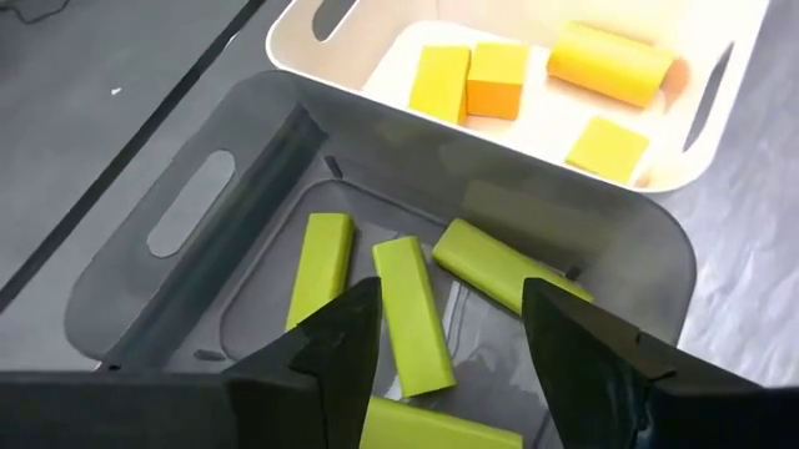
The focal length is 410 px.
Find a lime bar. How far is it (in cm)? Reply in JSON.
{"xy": [422, 362], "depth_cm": 18.6}
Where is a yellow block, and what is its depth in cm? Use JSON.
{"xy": [440, 85], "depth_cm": 22.8}
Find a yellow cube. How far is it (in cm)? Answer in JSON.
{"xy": [497, 70], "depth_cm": 22.6}
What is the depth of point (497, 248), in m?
0.201
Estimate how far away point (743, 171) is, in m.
0.216
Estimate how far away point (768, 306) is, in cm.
19.0
